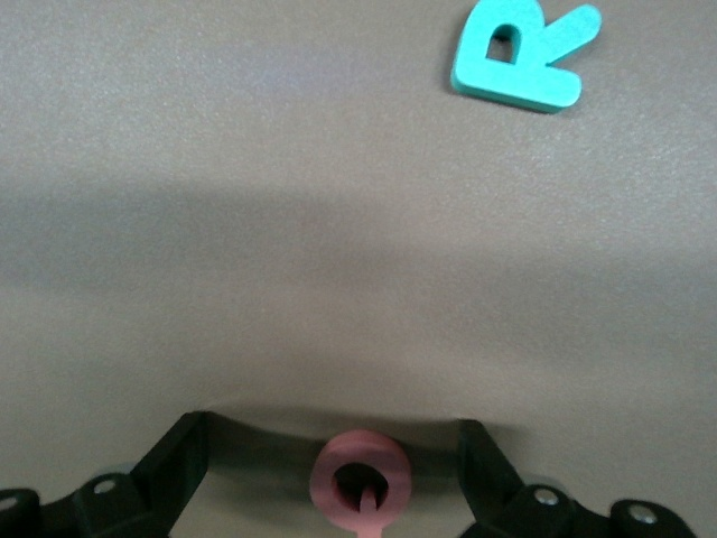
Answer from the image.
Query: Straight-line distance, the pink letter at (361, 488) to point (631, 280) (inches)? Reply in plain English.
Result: roughly 4.2 in
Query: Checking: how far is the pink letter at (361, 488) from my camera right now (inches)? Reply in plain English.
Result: I'd say 5.6 in.
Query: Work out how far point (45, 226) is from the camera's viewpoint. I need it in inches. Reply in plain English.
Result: Estimated at 5.2 in.
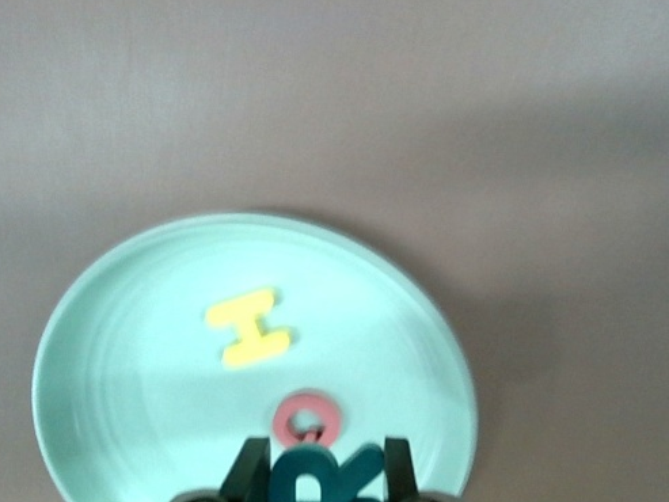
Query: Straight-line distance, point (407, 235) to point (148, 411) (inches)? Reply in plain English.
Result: roughly 6.0 in
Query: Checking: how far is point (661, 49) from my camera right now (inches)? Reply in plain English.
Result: I'd say 8.2 in.
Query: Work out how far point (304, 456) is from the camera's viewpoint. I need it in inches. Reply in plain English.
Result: Estimated at 5.7 in.
